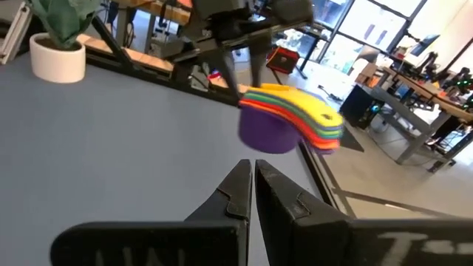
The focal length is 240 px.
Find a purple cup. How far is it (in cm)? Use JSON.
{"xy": [268, 133], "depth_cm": 28.2}
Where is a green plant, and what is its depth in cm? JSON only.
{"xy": [64, 15], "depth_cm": 45.4}
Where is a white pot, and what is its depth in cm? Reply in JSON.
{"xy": [58, 65], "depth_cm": 50.2}
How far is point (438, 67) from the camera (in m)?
3.331
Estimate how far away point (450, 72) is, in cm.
311.0
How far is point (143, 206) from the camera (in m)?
0.362
